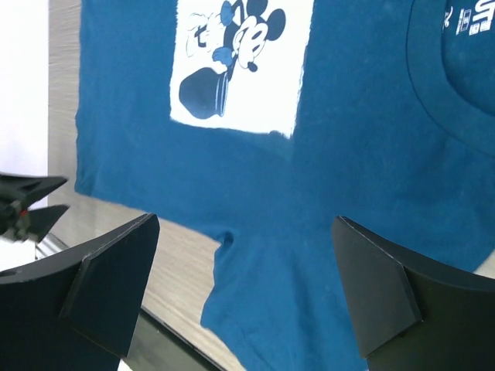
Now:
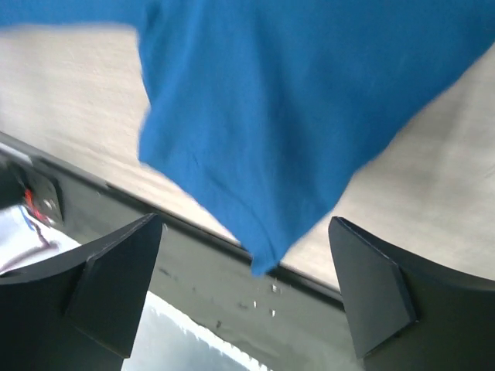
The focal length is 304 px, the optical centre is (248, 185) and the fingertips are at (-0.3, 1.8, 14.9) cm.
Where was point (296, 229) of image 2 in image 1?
out of view
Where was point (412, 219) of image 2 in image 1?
out of view
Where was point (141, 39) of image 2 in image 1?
[218, 252]
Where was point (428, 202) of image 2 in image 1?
out of view
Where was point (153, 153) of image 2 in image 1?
[213, 321]
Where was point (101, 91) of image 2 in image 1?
[179, 264]
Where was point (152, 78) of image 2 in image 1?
[220, 276]
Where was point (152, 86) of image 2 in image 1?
[220, 281]
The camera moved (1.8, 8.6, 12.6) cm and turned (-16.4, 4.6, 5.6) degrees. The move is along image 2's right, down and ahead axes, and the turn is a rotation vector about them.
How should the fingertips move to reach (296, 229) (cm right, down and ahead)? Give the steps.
Same point in image 1: out of view, so can't triangulate
Depth by eye ≈ 21.1 cm
Right of the camera = (x − centre x) × depth / focal length = (296 − 248) × 21.1 / 304 = 3.3 cm
Down from the camera = (y − centre y) × depth / focal length = (229 − 185) × 21.1 / 304 = 3.1 cm
From the fingertips = (right, down, depth) − fingertips = (3.3, 3.1, 21.1) − (-0.3, 1.8, 14.9) = (3.6, 1.3, 6.2) cm
Between the fingers? no
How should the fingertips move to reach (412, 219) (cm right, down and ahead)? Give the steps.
Same point in image 1: out of view, so can't triangulate
Depth by eye ≈ 17.0 cm
Right of the camera ≈ 9.3 cm
Down from the camera ≈ 2.0 cm
From the fingertips = (right, down, depth) − fingertips = (9.3, 2.0, 17.0) − (-0.3, 1.8, 14.9) = (9.6, 0.2, 2.1) cm
Between the fingers? no
